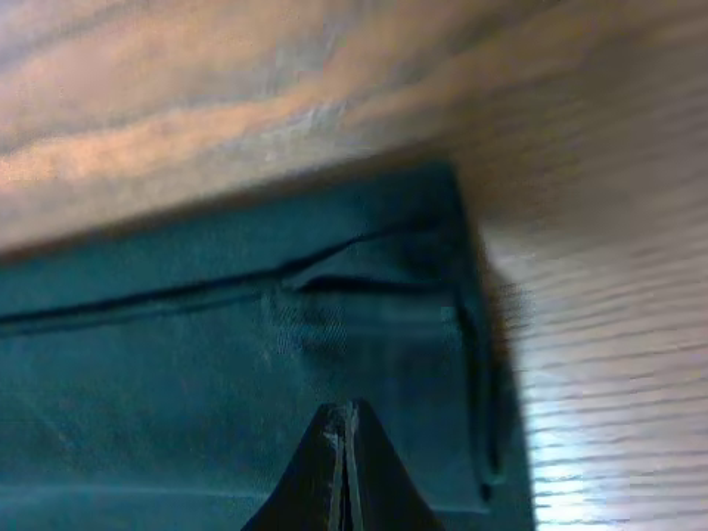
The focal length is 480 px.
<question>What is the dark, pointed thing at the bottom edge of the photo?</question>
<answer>The gripper's tip</answer>
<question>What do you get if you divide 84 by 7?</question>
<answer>Dividing 84 by 7 gives 12.</answer>
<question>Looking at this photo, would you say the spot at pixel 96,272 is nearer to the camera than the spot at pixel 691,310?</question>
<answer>no</answer>
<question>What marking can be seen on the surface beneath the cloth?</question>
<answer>It has streaky wood grain lines running across it.</answer>
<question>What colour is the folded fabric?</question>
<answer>Dark teal</answer>
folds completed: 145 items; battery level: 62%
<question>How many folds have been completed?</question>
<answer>145 items</answer>
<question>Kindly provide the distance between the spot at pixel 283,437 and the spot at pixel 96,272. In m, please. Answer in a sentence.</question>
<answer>It comes to 0.087 meters.</answer>
